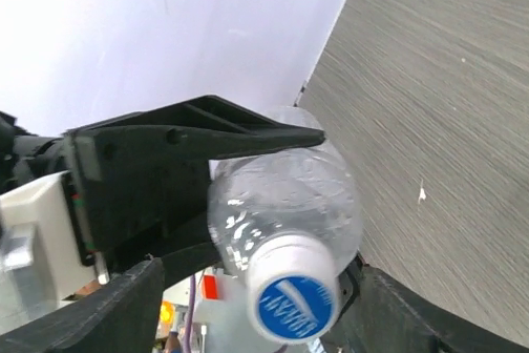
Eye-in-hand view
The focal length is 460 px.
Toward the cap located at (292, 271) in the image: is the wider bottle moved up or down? down
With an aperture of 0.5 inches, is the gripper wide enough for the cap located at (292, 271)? Nope
